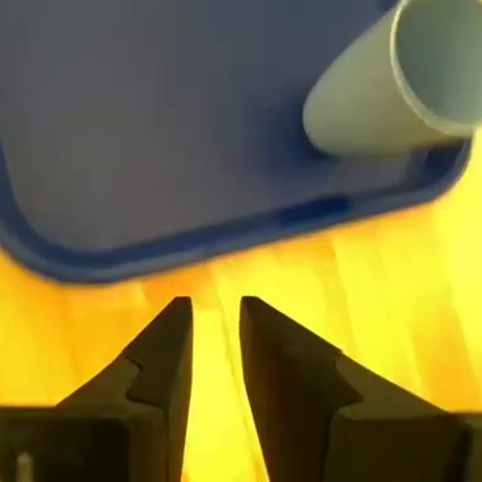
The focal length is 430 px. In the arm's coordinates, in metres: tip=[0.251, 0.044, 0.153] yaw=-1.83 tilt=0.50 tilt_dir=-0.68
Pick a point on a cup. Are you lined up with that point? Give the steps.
Cup: at (449, 44)
Going straight down, the gripper lands at: (135, 295)
Gap right in the picture ≈ 0.169 m
Gap up in the picture ≈ 0.145 m
Picture right, in the arm's axes = (cos(yaw), sin(yaw)) = (cos(-1.83), sin(-1.83)) = (-0.256, -0.967)
Picture up, in the arm's axes = (-sin(yaw), cos(yaw)) = (0.967, -0.256)
Move = gap right · picture right + gap up · picture up = 0.169 · (-0.256, -0.967) + 0.145 · (0.967, -0.256) = (0.097, -0.201) m
Target = tip + move = (0.251, 0.044) + (0.097, -0.201) = (0.348, -0.157) m
Length of the move = √(0.097² + (-0.201)²) = 0.223 m
Lined up (within 0.02 m)? 0.223 ≥ 0.02, so no
